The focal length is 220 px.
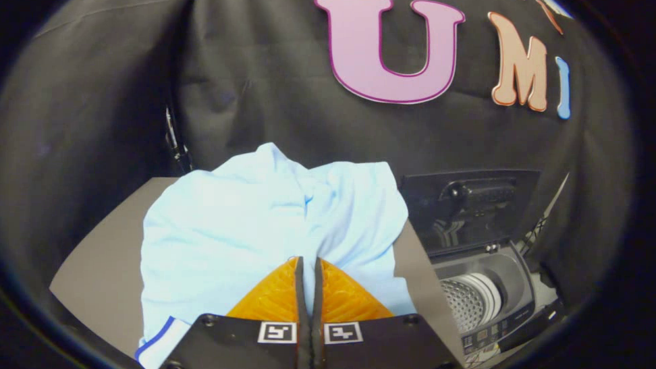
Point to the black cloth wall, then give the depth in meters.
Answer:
[257, 60], 0.388 meters

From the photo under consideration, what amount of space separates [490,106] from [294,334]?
0.64 meters

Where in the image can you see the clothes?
(230, 229)

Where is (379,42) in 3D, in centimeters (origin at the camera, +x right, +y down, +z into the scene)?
(11.2, -33.4, 36.0)

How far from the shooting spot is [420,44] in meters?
0.35

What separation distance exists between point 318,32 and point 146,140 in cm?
44.4

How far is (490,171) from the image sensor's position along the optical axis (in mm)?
323

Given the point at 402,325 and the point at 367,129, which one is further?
the point at 367,129

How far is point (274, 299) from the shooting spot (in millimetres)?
89

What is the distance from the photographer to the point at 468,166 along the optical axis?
1.767ft

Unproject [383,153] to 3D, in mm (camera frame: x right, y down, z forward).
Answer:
(134, -84, 515)

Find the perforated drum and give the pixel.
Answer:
[466, 303]

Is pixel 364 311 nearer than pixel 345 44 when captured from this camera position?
Yes

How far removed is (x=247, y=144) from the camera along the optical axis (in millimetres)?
484

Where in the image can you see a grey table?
(95, 262)

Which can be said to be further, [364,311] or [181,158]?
[181,158]

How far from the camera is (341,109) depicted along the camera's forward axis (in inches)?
17.89

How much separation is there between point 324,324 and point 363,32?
50.7 centimetres

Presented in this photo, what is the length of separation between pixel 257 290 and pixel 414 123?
49.4cm

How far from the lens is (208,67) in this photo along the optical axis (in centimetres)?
36.9

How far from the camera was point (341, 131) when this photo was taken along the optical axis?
1.584 ft
